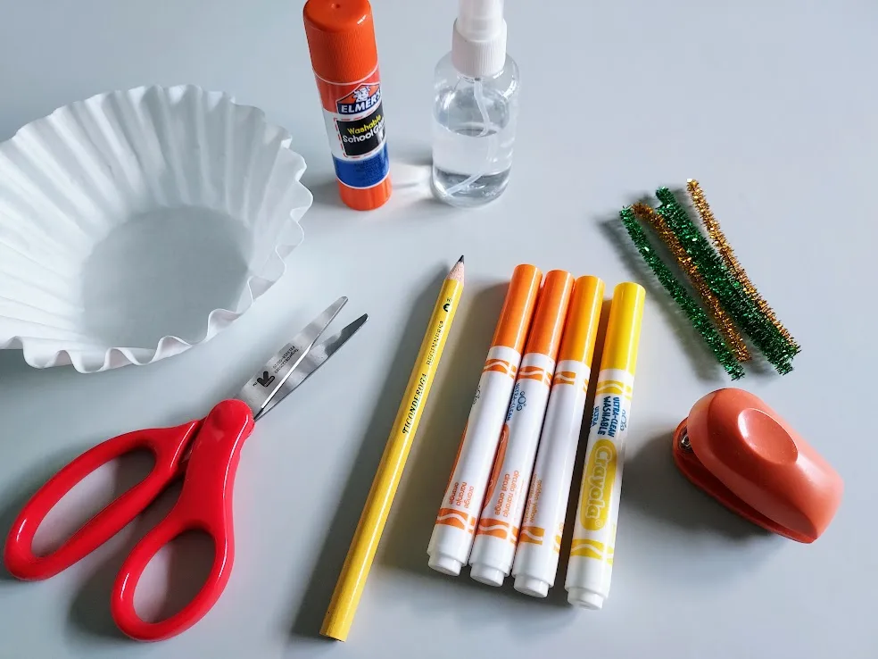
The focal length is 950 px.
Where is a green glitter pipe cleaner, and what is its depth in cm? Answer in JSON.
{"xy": [725, 284], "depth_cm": 42.0}
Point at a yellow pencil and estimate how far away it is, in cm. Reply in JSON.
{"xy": [393, 462], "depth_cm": 37.1}
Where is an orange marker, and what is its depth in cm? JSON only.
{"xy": [558, 446], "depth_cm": 36.7}
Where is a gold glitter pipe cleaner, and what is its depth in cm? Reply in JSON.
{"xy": [733, 259], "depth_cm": 42.5}
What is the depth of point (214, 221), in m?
0.44
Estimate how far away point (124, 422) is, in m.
0.39
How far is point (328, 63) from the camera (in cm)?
36.9
